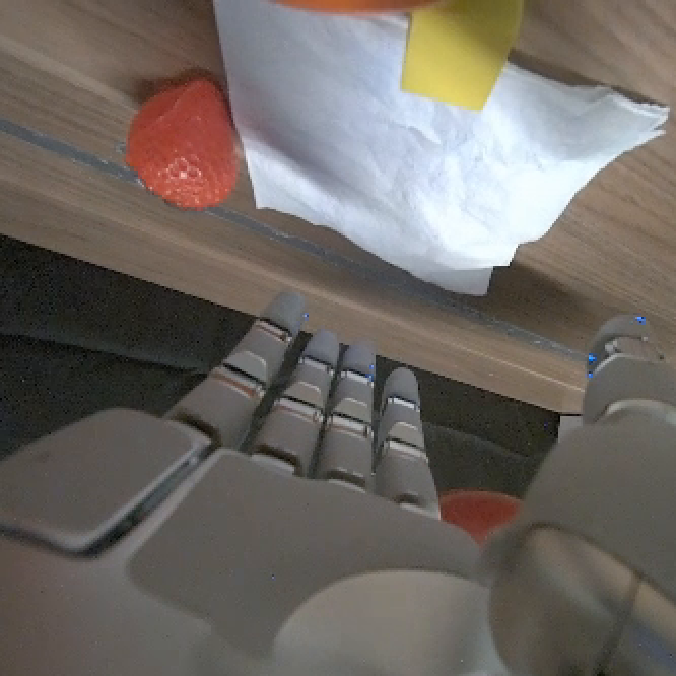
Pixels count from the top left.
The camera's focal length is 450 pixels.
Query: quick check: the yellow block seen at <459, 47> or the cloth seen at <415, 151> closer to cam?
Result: yellow block
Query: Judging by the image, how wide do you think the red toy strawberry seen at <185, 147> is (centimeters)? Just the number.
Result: 4.6
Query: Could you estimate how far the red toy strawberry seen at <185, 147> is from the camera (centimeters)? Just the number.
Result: 17.7
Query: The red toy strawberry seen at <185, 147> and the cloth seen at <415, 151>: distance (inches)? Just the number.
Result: 3.6
